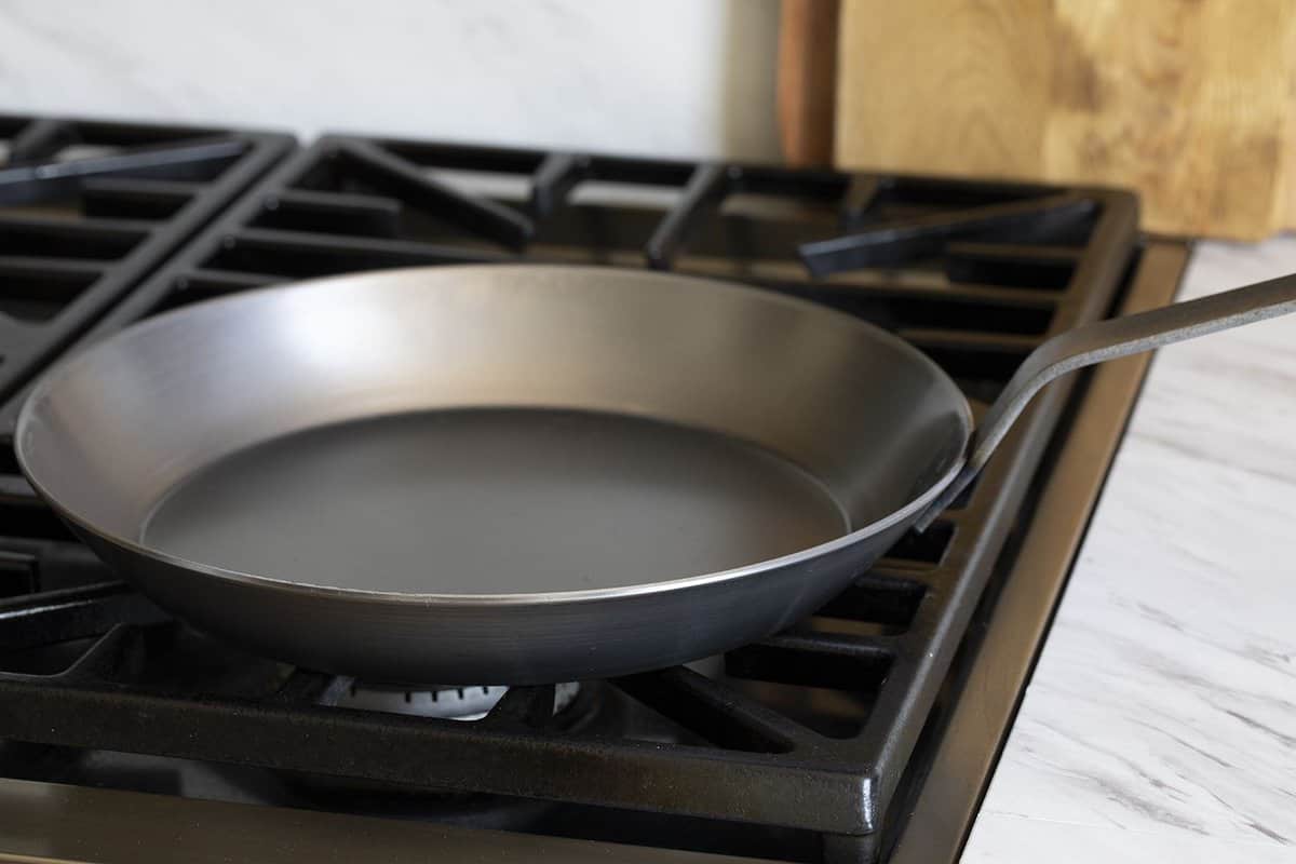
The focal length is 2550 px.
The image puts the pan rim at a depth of 645 millimetres.
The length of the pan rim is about 249 millimetres.
